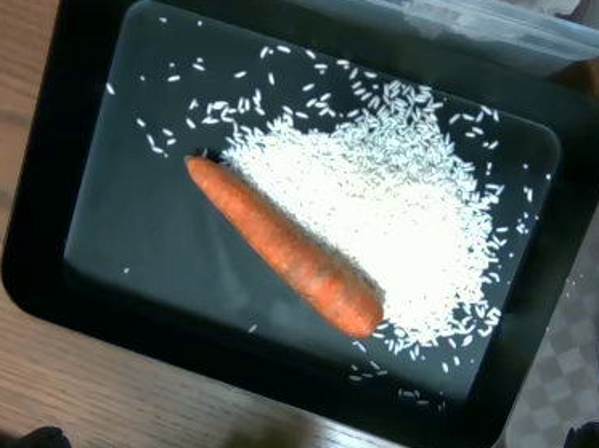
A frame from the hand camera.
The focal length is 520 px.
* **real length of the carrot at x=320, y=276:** 13 cm
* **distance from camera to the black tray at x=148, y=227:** 30 cm
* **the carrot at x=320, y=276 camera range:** 27 cm
